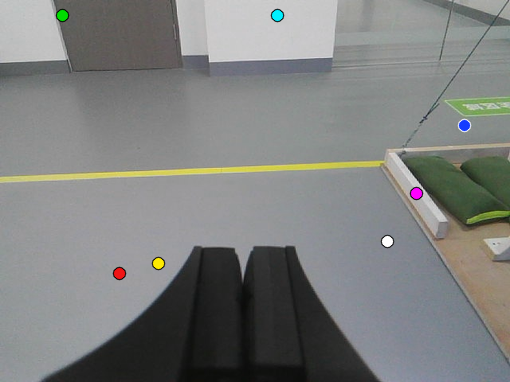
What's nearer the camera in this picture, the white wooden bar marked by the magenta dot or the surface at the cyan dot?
The white wooden bar marked by the magenta dot
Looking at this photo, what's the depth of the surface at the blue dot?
7.2 ft
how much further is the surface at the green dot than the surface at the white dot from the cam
5.5 ft
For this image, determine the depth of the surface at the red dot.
4.3 ft
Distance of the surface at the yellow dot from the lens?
4.5 ft
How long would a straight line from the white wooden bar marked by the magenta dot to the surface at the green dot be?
9.6 ft
